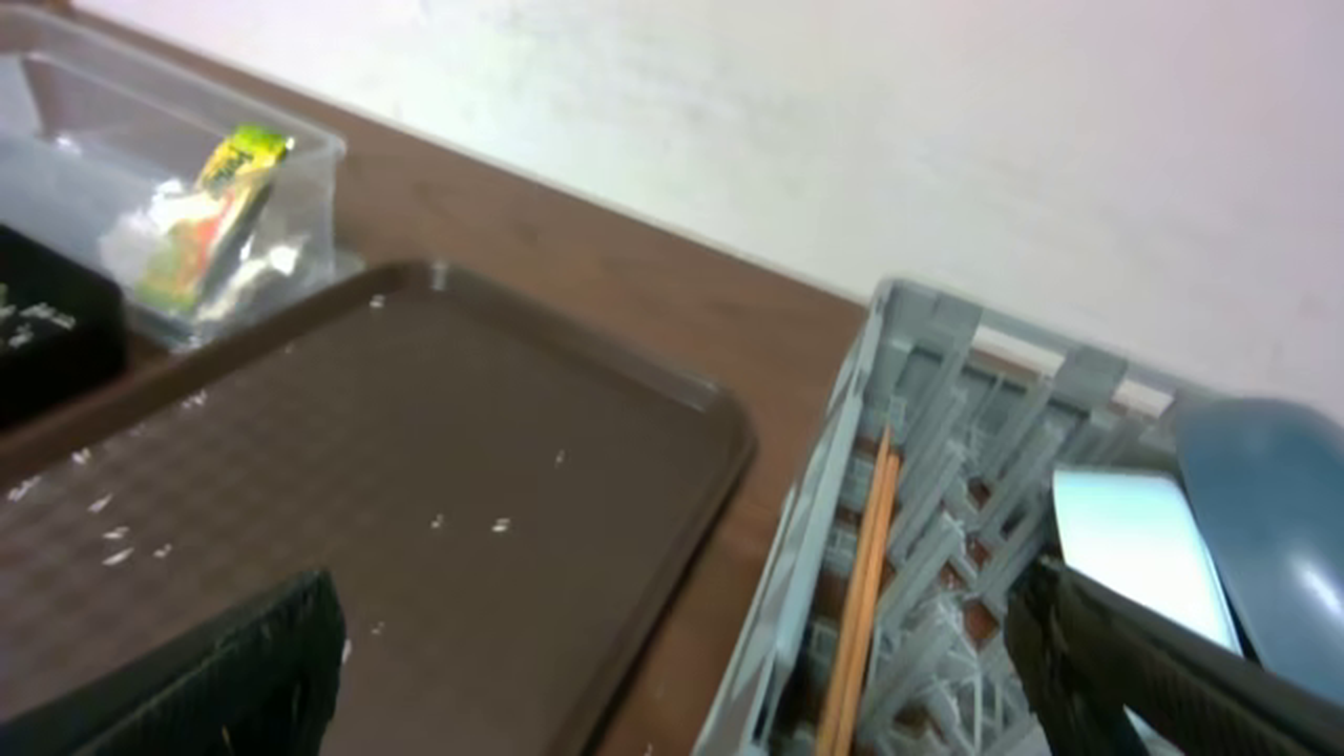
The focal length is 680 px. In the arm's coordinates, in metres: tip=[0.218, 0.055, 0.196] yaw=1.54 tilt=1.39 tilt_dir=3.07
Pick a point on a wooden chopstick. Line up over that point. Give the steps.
Wooden chopstick: pixel (832, 717)
Spot straight below the gripper: below the image
Offset right in the image ≈ 0.108 m
Offset up in the image ≈ 0.095 m
Image right, in the arm's axes = (cos(yaw), sin(yaw)) = (cos(1.54), sin(1.54)) = (0.031, 1.000)
Image up, in the arm's axes = (-sin(yaw), cos(yaw)) = (-1.000, 0.031)
Move = offset right × image right + offset up × image up = 0.108 × (0.031, 1.000) + 0.095 × (-1.000, 0.031) = (-0.092, 0.111) m
Target = tip + move = (0.218, 0.055) + (-0.092, 0.111) = (0.126, 0.166) m
Distance to move = √((-0.092)² + 0.111²) = 0.144 m
Lined up to begin with (within 0.02 m)? 0.144 ≥ 0.02, so no
